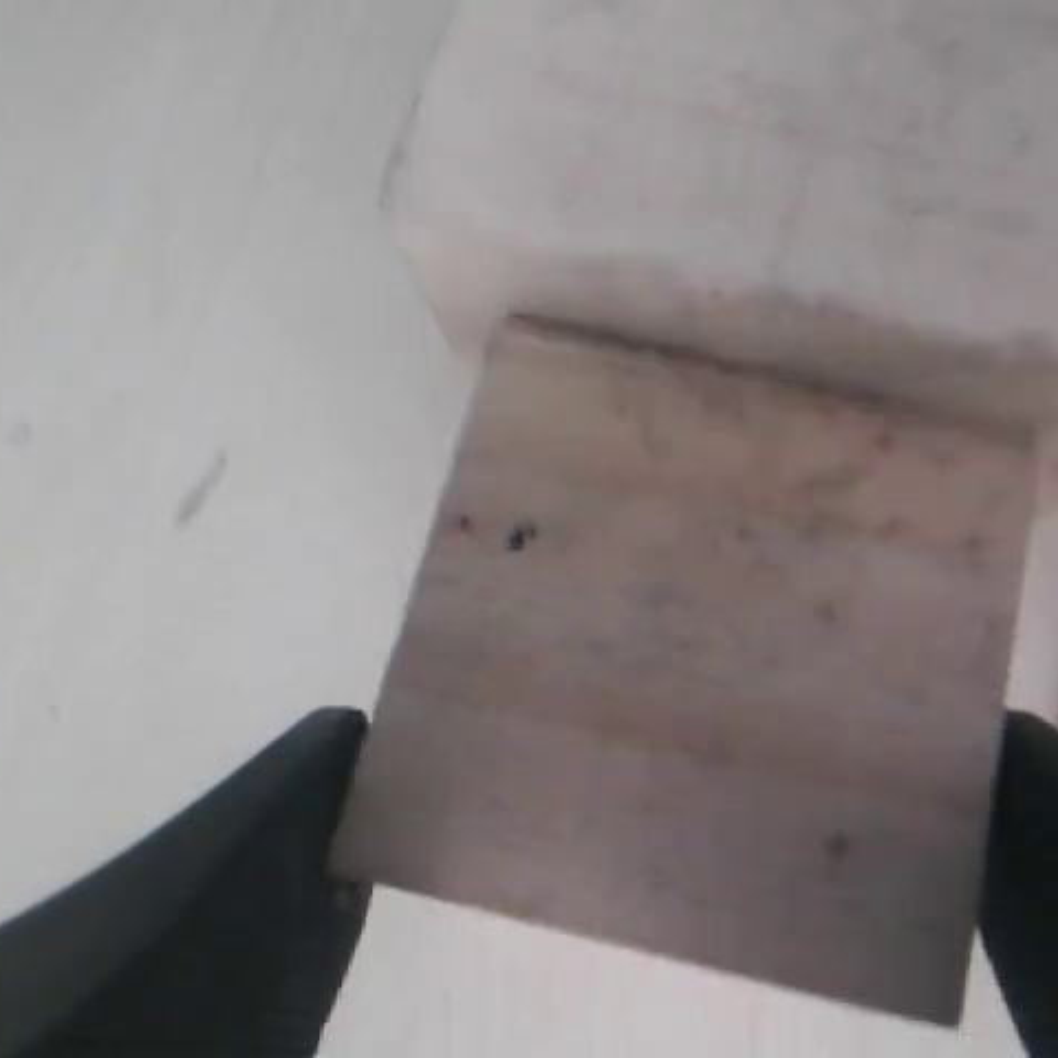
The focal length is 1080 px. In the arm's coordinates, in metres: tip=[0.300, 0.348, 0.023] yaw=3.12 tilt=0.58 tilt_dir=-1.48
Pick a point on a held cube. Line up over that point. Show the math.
Held cube: pixel (717, 640)
Spot straight below the gripper: (664, 772)
Gap right in the picture ≈ 0.006 m
Gap up in the picture ≈ 0.014 m
Picture right, in the arm's axes = (cos(yaw), sin(yaw)) = (cos(3.12), sin(3.12)) = (-1.000, 0.022)
Picture up, in the arm's axes = (-sin(yaw), cos(yaw)) = (-0.022, -1.000)
Move = gap right * picture right + gap up * picture up = 0.006 * (-1.000, 0.022) + 0.014 * (-0.022, -1.000) = (-0.006, -0.014) m
Target = tip + move = (0.300, 0.348) + (-0.006, -0.014) = (0.294, 0.334) m
Distance to move = sqrt((-0.006)^2 + (-0.014)^2) = 0.015 m
Already lined up (within 0.02 m)? 0.015 < 0.02, so yes
